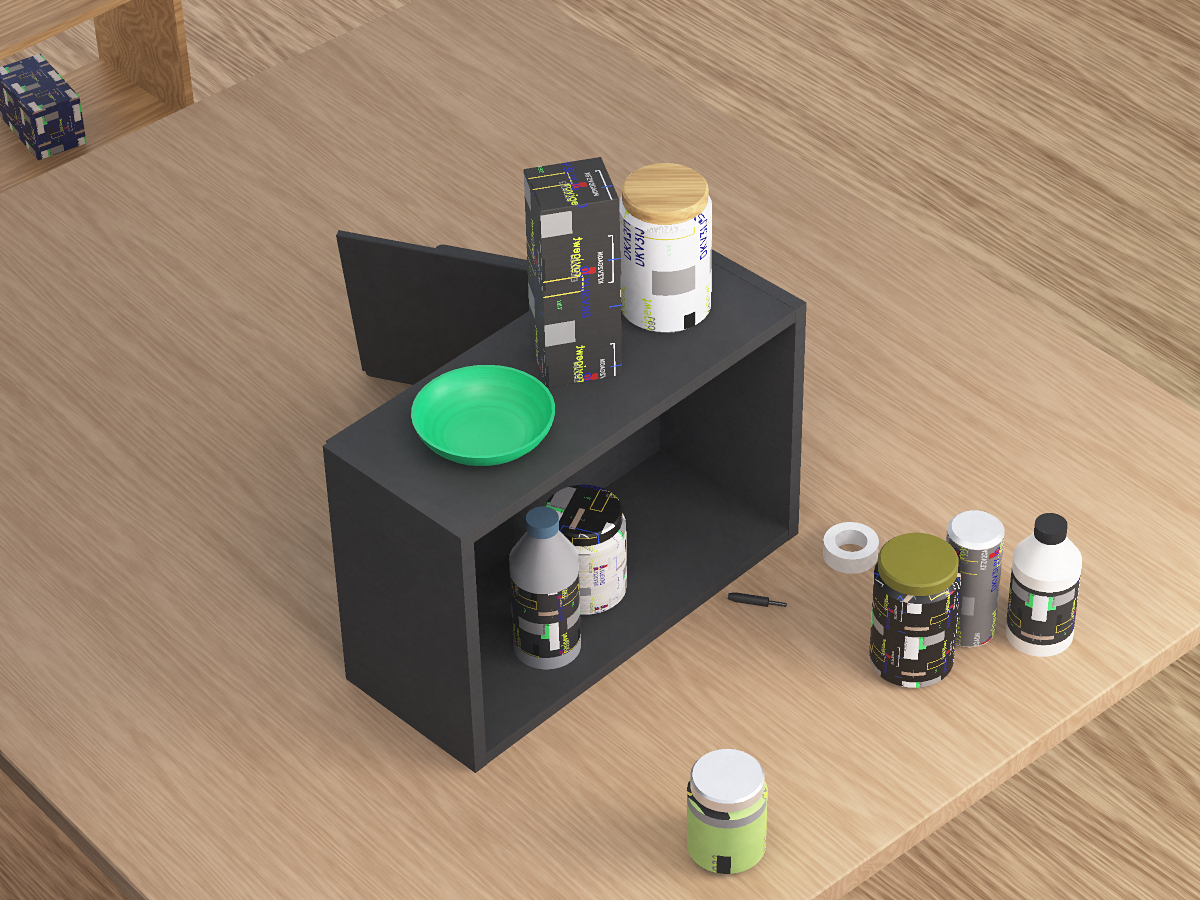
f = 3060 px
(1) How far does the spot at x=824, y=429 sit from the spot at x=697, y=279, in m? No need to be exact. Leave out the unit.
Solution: 0.4
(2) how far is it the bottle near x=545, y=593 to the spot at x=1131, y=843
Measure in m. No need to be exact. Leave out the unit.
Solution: 1.1
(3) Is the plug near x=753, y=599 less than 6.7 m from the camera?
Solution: Yep.
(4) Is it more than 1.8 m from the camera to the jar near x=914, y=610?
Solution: Yep.
